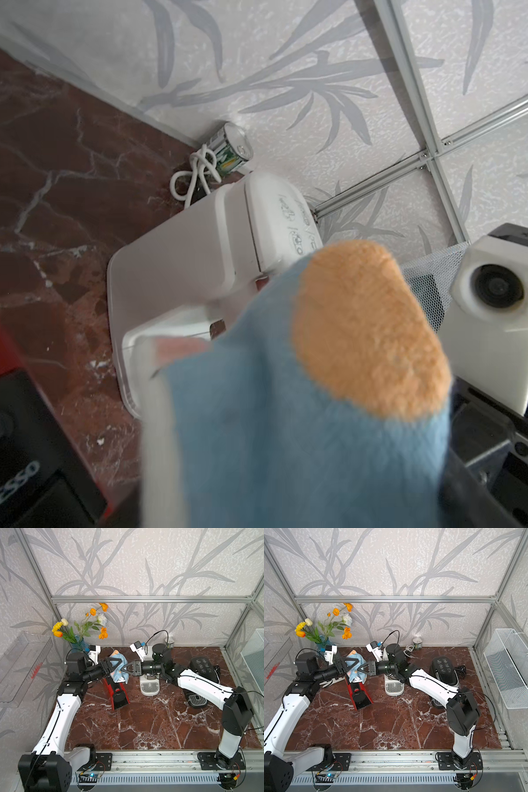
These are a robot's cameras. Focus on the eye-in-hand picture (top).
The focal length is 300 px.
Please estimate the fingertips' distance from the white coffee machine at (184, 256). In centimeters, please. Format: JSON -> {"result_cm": 23.5}
